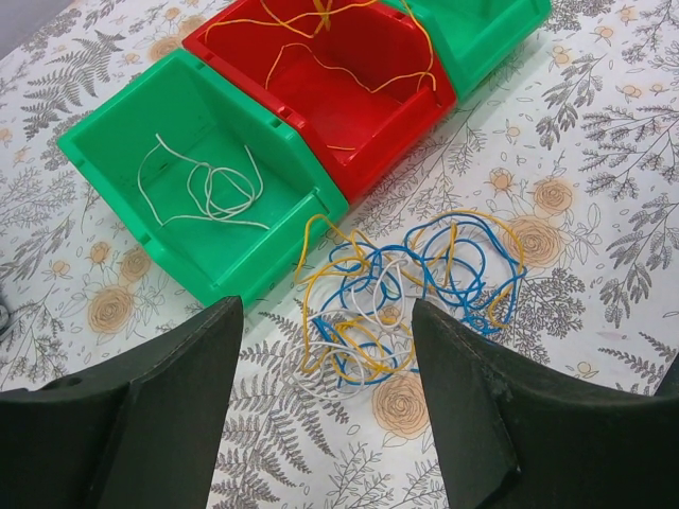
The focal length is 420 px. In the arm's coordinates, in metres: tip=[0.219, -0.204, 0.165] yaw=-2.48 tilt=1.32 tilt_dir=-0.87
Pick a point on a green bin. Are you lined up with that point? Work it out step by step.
Green bin: pixel (266, 244)
Going straight down, the gripper lands at: (360, 376)
Offset right in the picture ≈ -0.058 m
Offset up in the picture ≈ 0.080 m
Picture right, in the arm's axes = (cos(yaw), sin(yaw)) = (cos(-2.48), sin(-2.48)) = (-0.789, -0.614)
Picture up, in the arm's axes = (-sin(yaw), cos(yaw)) = (0.614, -0.789)
Move = offset right × picture right + offset up × picture up = -0.058 × (-0.789, -0.614) + 0.080 × (0.614, -0.789) = (0.095, -0.028) m
New position = tip + move = (0.219, -0.204) + (0.095, -0.028) = (0.314, -0.232) m
Distance to move = √(0.095² + (-0.028)²) = 0.099 m
Lined up (within 0.02 m)? 0.099 ≥ 0.02, so no
